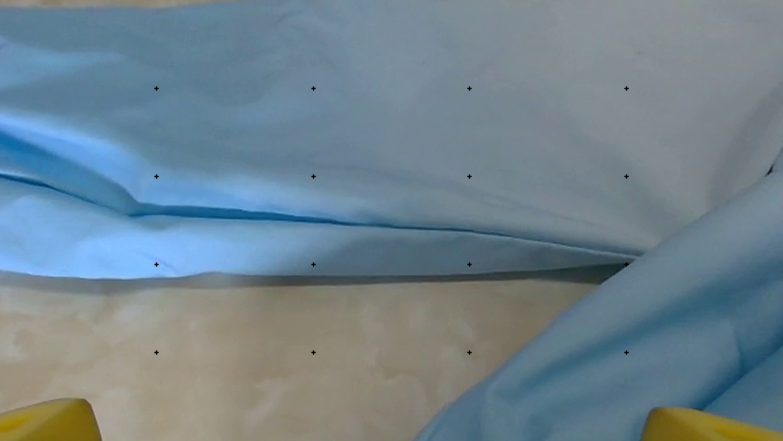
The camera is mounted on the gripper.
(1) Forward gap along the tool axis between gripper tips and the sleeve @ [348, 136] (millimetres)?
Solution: 144 mm
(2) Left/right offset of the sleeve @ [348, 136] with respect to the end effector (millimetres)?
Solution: Left by 8 mm
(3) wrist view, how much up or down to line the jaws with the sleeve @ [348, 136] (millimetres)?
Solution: Up by 13 mm
